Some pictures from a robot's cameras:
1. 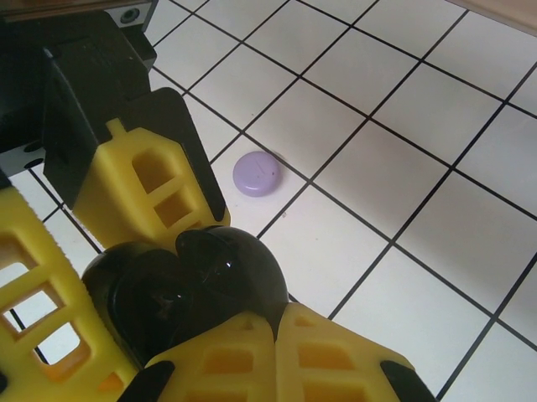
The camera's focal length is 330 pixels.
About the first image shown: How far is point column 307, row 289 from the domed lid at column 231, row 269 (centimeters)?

23.4 centimetres.

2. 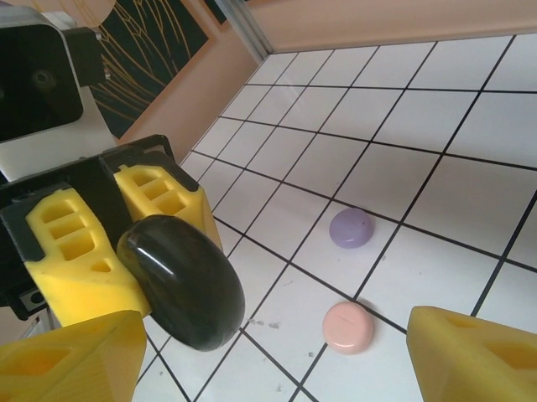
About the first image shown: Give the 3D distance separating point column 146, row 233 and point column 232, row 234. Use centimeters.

2.1 centimetres.

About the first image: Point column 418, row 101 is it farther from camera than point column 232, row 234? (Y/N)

Y.

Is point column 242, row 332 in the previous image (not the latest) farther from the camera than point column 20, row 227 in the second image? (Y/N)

N.

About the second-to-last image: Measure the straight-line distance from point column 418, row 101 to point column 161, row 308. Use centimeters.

36.6 centimetres.

